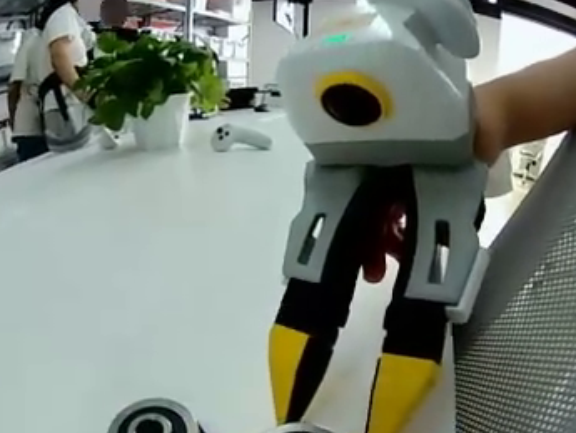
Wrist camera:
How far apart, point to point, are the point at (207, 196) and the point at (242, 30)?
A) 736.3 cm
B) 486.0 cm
B
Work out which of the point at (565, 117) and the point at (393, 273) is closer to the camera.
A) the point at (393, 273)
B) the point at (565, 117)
B
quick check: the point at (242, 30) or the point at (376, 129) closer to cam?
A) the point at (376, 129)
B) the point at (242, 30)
A
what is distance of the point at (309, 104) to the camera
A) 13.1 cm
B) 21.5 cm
A
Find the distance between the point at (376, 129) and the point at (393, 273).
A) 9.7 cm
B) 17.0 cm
B
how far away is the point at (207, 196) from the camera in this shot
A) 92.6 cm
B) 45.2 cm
B
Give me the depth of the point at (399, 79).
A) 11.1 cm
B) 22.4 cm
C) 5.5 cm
A
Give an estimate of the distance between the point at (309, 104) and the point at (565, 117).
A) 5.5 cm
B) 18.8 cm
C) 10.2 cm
B
